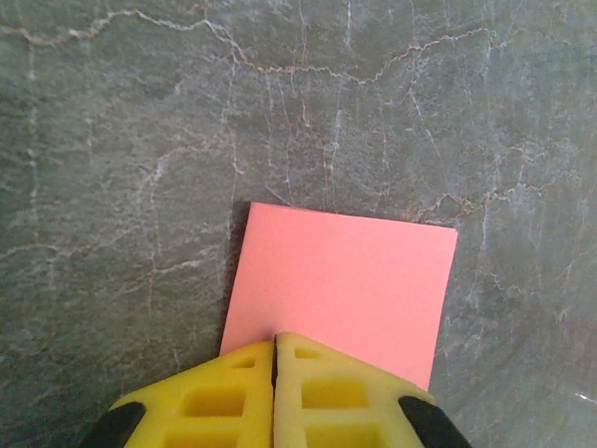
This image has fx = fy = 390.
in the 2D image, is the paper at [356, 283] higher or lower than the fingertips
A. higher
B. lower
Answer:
A
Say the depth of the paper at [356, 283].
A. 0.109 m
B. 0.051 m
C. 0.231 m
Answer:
A
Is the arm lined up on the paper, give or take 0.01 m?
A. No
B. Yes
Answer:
A
